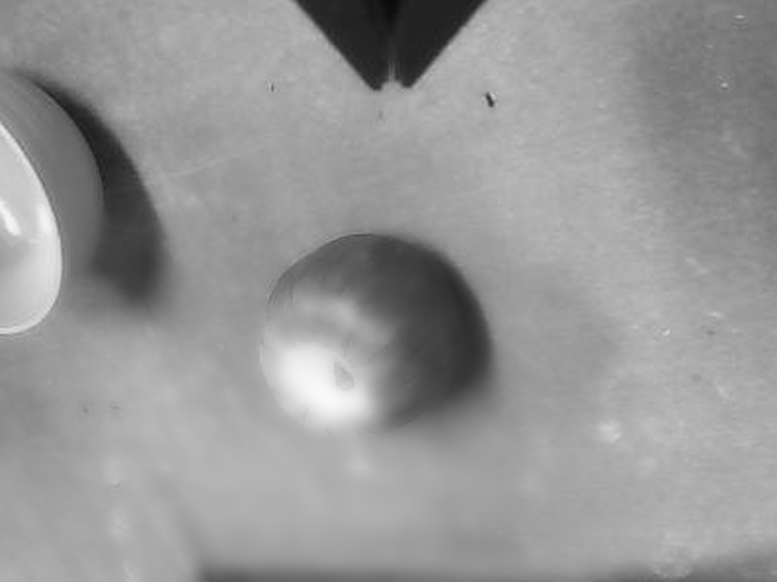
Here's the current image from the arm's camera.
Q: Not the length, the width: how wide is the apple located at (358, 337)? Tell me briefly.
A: My estimate is 3.0 in.
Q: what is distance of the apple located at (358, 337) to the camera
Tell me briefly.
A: It's about 11.8 in away.
